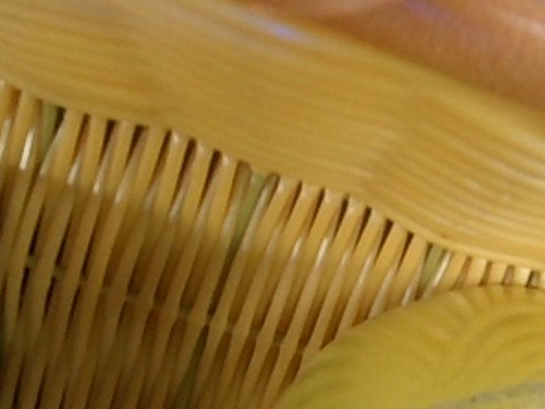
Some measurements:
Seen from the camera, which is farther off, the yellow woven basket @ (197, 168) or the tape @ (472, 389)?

That would be the yellow woven basket.

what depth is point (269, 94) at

That's 110 millimeters.

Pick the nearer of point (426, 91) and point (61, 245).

Point (426, 91) is closer.

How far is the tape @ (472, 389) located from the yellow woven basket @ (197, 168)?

Roughly 75 millimeters in a straight line.

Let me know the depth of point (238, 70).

Somewhere near 105 millimeters.

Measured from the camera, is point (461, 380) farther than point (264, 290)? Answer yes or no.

no

